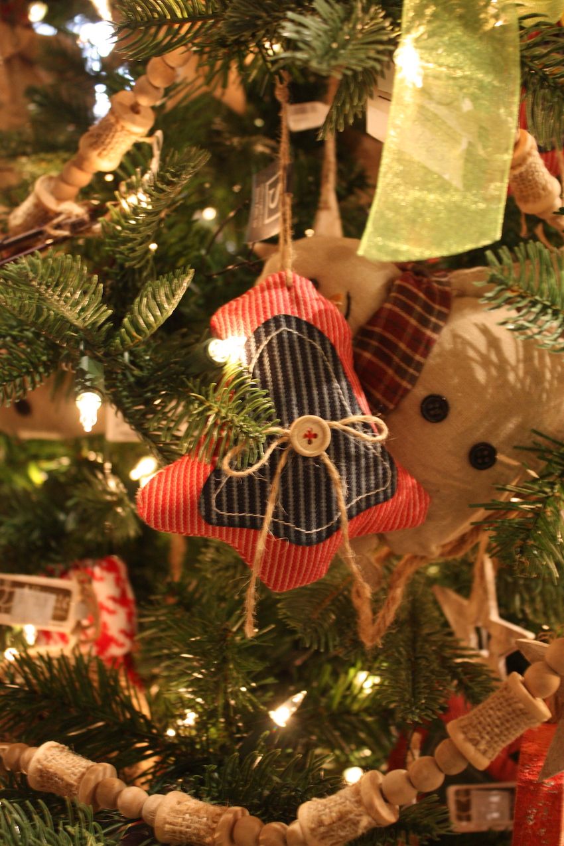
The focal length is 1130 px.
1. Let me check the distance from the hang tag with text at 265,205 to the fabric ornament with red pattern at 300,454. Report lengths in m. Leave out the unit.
0.120
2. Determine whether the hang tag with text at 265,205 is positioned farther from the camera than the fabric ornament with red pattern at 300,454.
Yes
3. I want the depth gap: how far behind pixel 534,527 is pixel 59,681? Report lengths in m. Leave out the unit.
0.077
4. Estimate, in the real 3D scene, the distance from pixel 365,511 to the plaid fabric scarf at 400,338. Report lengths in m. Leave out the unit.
0.070
